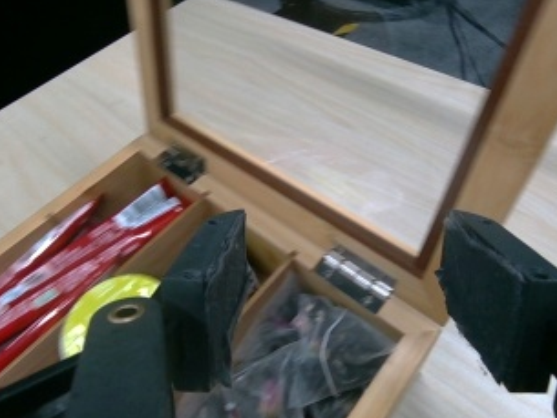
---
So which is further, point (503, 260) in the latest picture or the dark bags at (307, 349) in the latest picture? the dark bags at (307, 349) in the latest picture
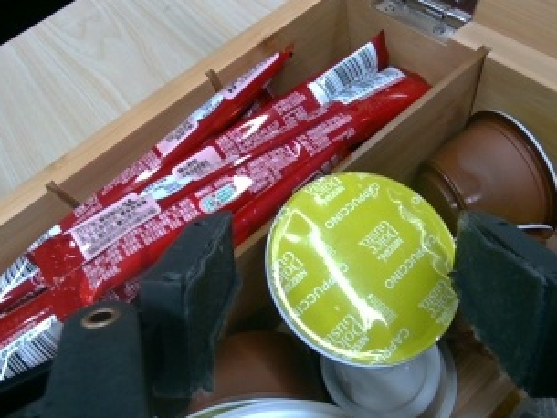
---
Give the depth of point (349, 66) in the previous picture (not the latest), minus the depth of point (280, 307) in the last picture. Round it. 13 inches
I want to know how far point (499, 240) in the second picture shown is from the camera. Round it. roughly 3 inches
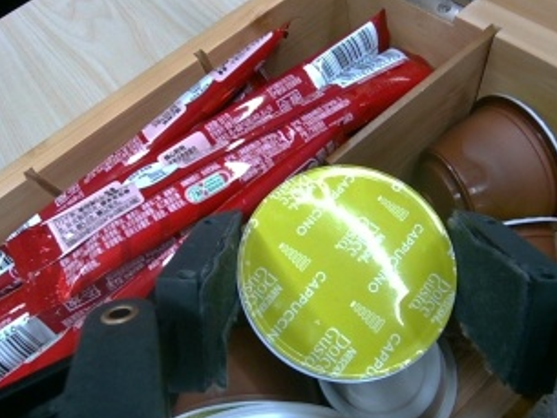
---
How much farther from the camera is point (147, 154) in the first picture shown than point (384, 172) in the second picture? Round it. 5 inches
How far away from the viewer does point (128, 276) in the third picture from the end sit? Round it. roughly 8 inches
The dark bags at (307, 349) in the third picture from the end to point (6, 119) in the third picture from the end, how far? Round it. roughly 17 inches
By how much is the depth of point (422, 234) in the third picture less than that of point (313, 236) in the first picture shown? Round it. 5 inches
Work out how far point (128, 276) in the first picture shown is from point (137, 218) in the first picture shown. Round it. roughly 2 inches
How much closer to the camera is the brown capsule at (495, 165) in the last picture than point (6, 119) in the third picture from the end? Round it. 13 inches
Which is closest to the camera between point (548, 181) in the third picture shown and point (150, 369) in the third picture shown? point (150, 369) in the third picture shown
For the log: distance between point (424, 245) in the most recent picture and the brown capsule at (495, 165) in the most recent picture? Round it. roughly 2 inches
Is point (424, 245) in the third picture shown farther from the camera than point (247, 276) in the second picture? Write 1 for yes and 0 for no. 0
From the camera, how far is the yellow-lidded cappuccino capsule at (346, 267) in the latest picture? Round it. roughly 3 inches
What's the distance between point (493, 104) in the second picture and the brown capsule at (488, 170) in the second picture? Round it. roughly 1 inch
